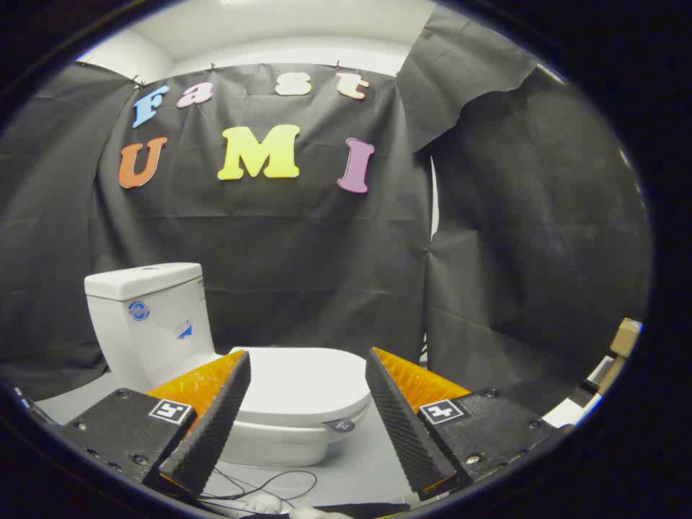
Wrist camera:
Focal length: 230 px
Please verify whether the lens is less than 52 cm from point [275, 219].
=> No.
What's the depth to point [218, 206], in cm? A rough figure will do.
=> About 98 cm.
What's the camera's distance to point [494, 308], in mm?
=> About 697 mm.
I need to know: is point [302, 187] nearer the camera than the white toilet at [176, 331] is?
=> No.
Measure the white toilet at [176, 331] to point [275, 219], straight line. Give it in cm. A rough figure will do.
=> About 77 cm.
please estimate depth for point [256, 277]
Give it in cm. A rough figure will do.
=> About 107 cm.
